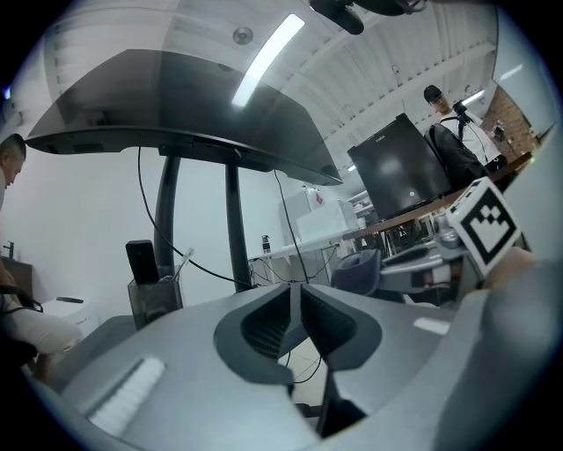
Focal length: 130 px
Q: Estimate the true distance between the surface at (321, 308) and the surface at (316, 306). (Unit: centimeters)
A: 0.6 centimeters.
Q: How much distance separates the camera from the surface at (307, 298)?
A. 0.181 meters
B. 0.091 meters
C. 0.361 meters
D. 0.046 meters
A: B
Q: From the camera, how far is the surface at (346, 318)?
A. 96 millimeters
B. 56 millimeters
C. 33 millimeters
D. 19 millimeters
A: B
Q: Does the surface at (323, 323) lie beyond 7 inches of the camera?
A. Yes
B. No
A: B
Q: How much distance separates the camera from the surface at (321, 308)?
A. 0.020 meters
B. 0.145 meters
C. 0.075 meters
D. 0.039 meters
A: C
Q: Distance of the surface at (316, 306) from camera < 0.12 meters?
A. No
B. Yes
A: B
